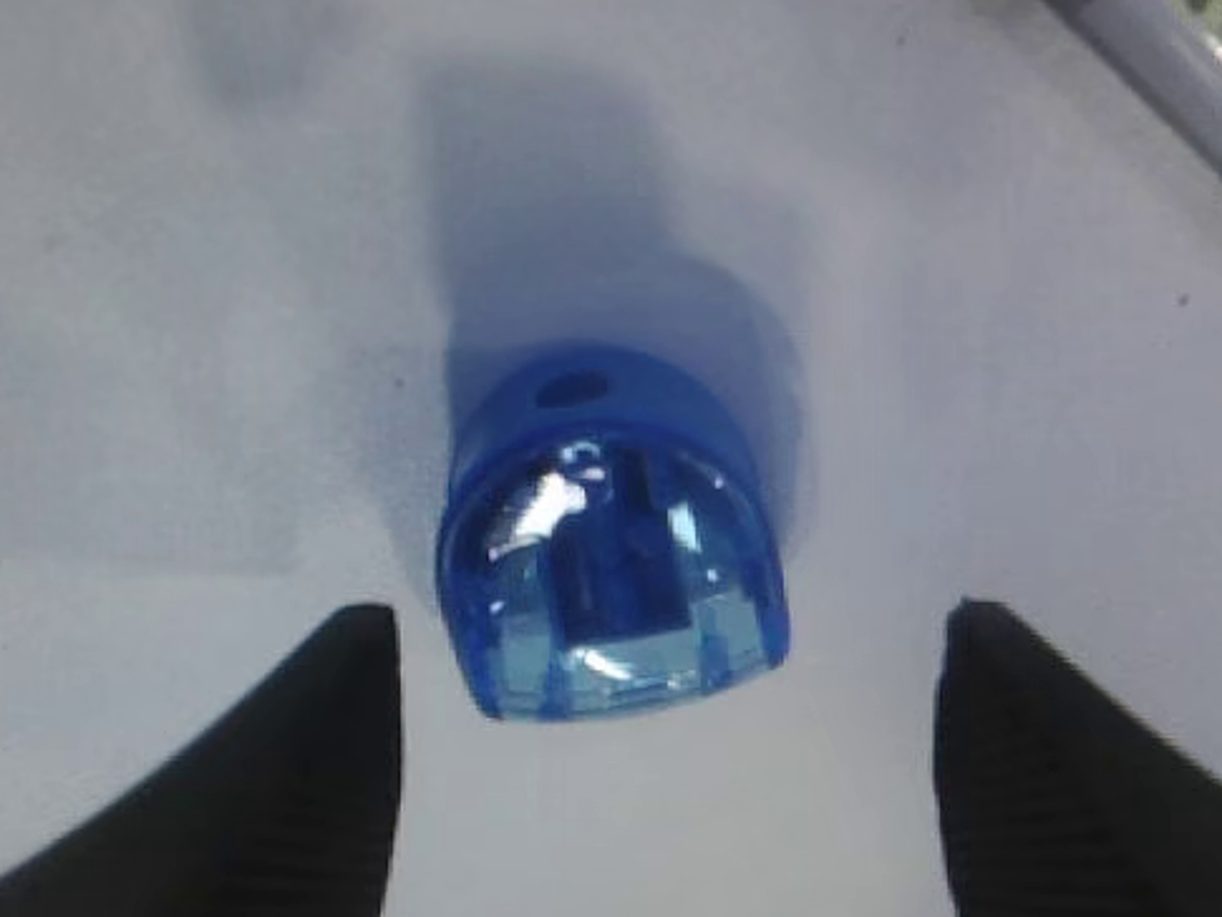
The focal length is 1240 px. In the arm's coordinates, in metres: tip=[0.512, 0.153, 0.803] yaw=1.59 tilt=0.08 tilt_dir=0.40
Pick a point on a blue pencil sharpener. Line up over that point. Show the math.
Blue pencil sharpener: pixel (611, 563)
Where the gripper would land: (669, 626)
Offset right in the image ≈ -0.006 m
Offset up in the image ≈ 0.008 m
Image right, in the arm's axes = (cos(yaw), sin(yaw)) = (cos(1.59), sin(1.59)) = (-0.019, 1.000)
Image up, in the arm's axes = (-sin(yaw), cos(yaw)) = (-1.000, -0.019)
Move = offset right · image right + offset up · image up = -0.006 · (-0.019, 1.000) + 0.008 · (-1.000, -0.019) = (-0.008, -0.006) m
Target = tip + move = (0.512, 0.153) + (-0.008, -0.006) = (0.504, 0.147) m
Distance to move = √((-0.008)² + (-0.006)²) = 0.010 m
Lined up to begin with (within 0.02 m)? 0.010 < 0.02, so yes
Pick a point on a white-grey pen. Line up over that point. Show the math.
White-grey pen: pixel (1218, 46)
Where the gripper would land: (669, 626)
Offset right in the image ≈ 0.051 m
Offset up in the image ≈ 0.058 m
Image right, in the arm's axes = (cos(yaw), sin(yaw)) = (cos(1.59), sin(1.59)) = (-0.019, 1.000)
Image up, in the arm's axes = (-sin(yaw), cos(yaw)) = (-1.000, -0.019)
Move = offset right · image right + offset up · image up = 0.051 · (-0.019, 1.000) + 0.058 · (-1.000, -0.019) = (-0.059, 0.050) m
Target = tip + move = (0.512, 0.153) + (-0.059, 0.050) = (0.453, 0.203) m
Distance to move = √((-0.059)² + 0.050²) = 0.077 m
Lined up to begin with (within 0.02 m)? 0.077 ≥ 0.02, so no
